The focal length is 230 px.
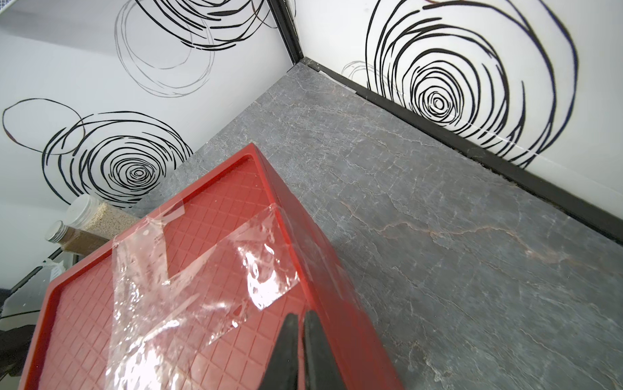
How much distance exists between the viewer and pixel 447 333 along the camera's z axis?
0.259 m

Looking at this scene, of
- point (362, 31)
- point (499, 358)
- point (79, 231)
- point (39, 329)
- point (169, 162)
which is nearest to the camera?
point (39, 329)

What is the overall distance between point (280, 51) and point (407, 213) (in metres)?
0.553

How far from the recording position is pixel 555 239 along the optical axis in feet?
0.872

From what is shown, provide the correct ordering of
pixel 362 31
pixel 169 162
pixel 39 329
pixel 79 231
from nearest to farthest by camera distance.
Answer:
pixel 39 329, pixel 362 31, pixel 79 231, pixel 169 162

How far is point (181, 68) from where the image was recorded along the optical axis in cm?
52.9

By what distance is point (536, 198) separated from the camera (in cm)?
29.0

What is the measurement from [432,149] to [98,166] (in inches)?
29.61

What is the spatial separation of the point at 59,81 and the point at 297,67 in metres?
0.508

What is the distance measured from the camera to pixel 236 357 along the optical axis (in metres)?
0.108

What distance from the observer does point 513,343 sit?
239mm

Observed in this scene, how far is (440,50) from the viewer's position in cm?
32.8

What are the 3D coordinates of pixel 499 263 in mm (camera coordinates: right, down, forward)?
(217, 74, 272)

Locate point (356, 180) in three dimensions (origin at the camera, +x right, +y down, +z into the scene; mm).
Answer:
(74, -23, 385)

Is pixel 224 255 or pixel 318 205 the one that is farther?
pixel 318 205

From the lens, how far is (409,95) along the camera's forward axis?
0.423 metres

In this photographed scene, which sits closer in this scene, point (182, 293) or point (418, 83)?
point (182, 293)

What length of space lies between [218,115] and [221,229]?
588mm

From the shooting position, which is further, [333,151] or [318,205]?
[333,151]

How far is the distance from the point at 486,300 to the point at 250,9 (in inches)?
27.15

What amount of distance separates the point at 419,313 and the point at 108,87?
0.701m

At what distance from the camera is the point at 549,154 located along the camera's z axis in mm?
295

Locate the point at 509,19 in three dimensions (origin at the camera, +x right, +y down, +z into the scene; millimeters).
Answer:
(210, -174, 249)
